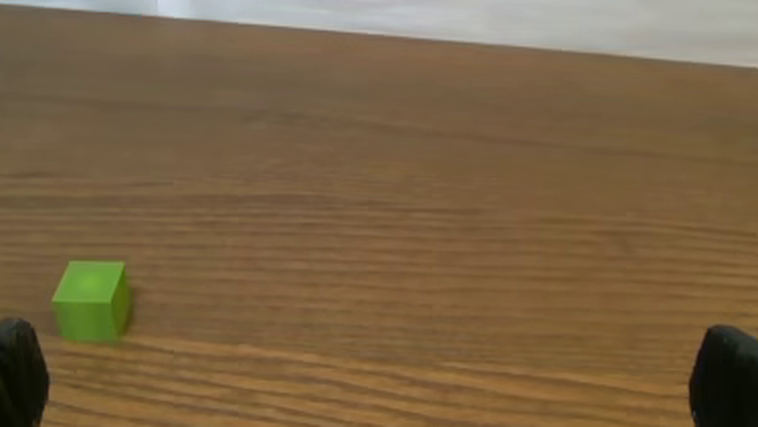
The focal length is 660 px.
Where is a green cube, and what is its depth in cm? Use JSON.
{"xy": [91, 298], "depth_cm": 30.0}
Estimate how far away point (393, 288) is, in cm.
35.2
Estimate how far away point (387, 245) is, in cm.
38.0
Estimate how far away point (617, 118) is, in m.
0.528
